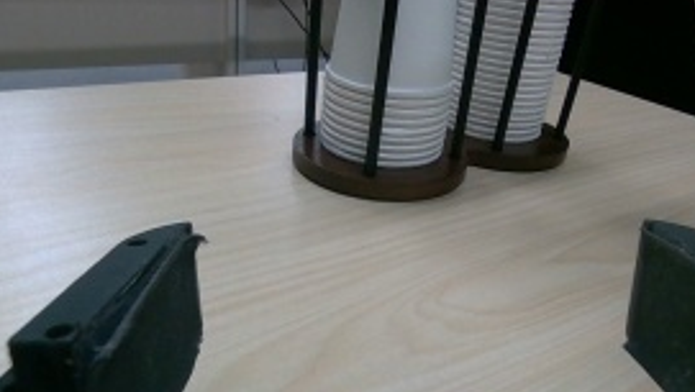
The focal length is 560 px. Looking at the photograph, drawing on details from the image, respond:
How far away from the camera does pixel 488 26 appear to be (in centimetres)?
34.1

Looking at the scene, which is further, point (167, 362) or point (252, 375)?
point (252, 375)

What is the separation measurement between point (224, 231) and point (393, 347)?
10.3 cm

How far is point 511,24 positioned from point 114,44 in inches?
53.80

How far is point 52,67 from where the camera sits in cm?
142.9

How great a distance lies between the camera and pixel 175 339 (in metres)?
0.087

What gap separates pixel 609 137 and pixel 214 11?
133.5 cm

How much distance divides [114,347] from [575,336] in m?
0.190

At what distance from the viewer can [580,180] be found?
1.167 feet

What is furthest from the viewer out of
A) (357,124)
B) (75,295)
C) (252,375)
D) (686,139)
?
(686,139)

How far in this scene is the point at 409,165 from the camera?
314 mm

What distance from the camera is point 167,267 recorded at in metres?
0.084

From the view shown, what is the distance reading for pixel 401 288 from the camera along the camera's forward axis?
0.232 metres

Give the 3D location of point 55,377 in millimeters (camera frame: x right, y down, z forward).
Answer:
(-33, 20, 63)

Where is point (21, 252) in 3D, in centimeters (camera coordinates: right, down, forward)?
(-13.3, 2.3, 23.0)

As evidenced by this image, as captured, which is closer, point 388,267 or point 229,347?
point 229,347

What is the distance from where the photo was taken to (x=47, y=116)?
370mm

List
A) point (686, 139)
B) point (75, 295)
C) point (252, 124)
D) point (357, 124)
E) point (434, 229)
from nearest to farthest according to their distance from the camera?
point (75, 295) → point (434, 229) → point (357, 124) → point (252, 124) → point (686, 139)

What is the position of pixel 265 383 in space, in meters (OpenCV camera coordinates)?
(-0.026, 0.060, 0.178)

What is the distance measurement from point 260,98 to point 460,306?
0.282 metres

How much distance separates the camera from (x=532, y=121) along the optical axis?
37.1cm

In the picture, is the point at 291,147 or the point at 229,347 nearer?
the point at 229,347

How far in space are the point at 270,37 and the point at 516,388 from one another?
5.228ft
